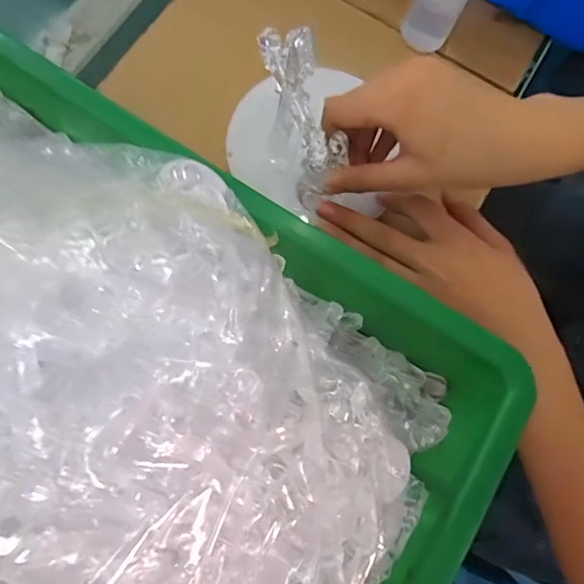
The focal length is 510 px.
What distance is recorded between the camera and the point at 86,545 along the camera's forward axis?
15.7 centimetres

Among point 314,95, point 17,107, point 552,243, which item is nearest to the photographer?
point 17,107

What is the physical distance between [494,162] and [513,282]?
0.275 feet

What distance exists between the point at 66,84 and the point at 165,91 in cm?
14.6

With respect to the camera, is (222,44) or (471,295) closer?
(471,295)

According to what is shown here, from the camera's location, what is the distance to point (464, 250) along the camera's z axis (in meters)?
0.326

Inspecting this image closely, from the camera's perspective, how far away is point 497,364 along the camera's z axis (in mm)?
257

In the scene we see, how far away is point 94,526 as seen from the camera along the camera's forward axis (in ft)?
0.524

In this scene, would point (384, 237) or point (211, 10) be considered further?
point (211, 10)

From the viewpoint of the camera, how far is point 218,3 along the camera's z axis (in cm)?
38.4

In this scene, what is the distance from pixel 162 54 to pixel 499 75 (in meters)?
0.268

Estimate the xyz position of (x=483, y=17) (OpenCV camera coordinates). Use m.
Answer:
(0.156, -0.226, 0.422)

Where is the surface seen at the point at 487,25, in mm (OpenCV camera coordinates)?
(159, -219, 421)

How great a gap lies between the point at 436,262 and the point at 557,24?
234 mm

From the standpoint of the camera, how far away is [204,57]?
0.399 meters

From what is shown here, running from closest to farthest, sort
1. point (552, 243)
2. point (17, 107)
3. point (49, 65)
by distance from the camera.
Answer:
point (49, 65) → point (17, 107) → point (552, 243)

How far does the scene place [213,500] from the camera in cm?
17.2

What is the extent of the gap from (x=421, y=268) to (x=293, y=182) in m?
0.106

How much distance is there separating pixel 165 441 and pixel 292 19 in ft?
1.166

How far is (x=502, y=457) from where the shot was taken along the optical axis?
0.838 ft

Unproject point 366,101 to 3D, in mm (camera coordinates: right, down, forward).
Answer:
(41, -106, 281)

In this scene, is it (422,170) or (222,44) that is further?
(222,44)

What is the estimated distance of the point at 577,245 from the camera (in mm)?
508
